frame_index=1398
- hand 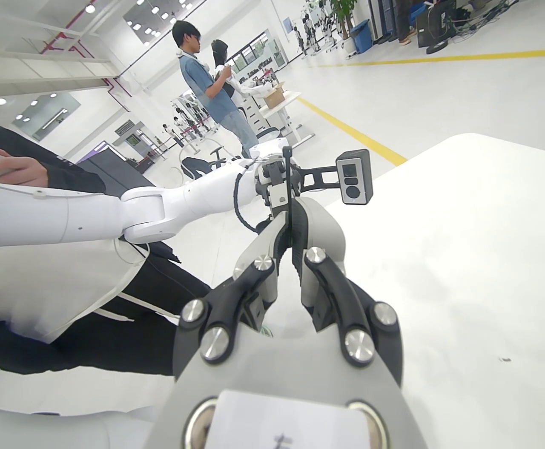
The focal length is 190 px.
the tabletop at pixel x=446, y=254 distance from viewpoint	390 mm
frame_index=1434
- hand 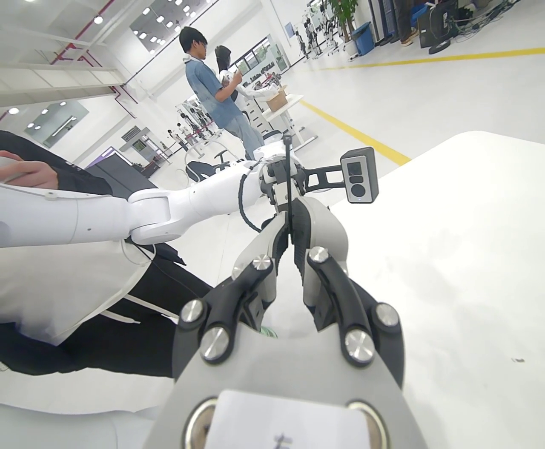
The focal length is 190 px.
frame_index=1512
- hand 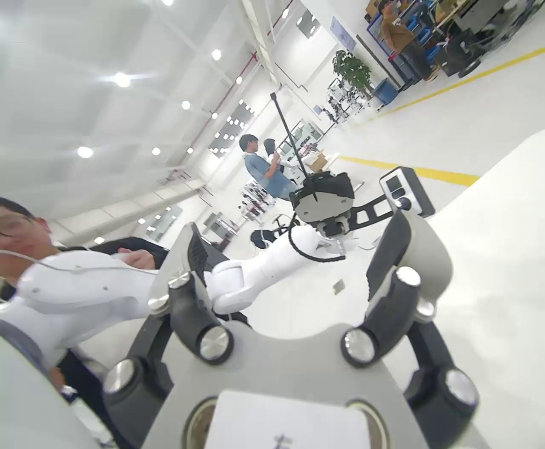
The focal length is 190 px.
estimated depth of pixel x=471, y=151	1621 mm
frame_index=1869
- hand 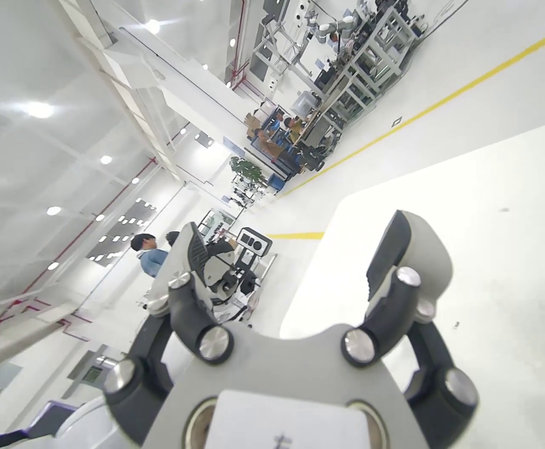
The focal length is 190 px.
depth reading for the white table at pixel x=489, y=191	359 mm
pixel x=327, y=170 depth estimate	3546 mm
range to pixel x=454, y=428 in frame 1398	248 mm
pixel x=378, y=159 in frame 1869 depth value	2237 mm
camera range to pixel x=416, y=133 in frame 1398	1760 mm
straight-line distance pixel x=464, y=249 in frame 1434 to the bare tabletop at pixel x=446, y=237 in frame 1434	38 mm
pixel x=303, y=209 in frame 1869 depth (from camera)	3394 mm
